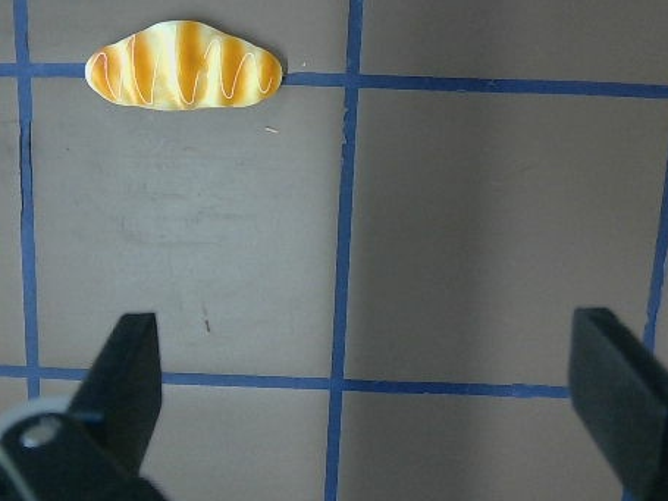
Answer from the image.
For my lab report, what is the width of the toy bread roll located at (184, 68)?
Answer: The estimated width of the toy bread roll located at (184, 68) is 63 mm.
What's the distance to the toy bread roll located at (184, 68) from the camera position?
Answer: Measured from the camera, the toy bread roll located at (184, 68) is 488 mm away.
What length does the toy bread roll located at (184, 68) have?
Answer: The overall length of the toy bread roll located at (184, 68) works out to 139 mm.
